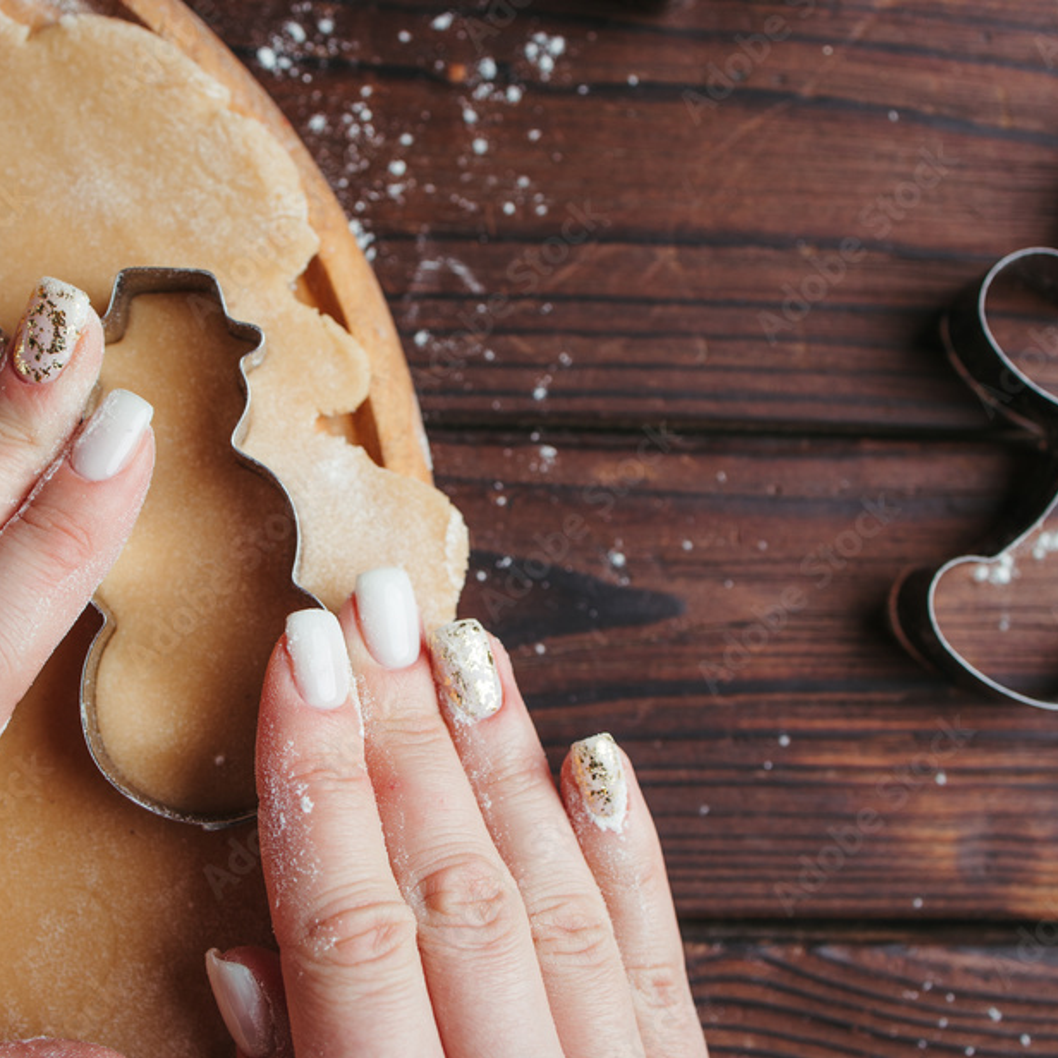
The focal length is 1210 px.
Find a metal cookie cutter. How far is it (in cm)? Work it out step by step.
Pixel: (109, 622)
Endpoints: (155, 813), (196, 272)
Apparent size = √((196 - 155)² + (813 - 272)²) = 543 px
Physical size ≈ 8.6 cm
Depth = focal length × physical size / apparent size = 1210 × 8.6 / 543 = 19.2 cm
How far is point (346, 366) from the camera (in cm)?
20.1
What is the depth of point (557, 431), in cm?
24.3
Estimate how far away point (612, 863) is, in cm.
20.2
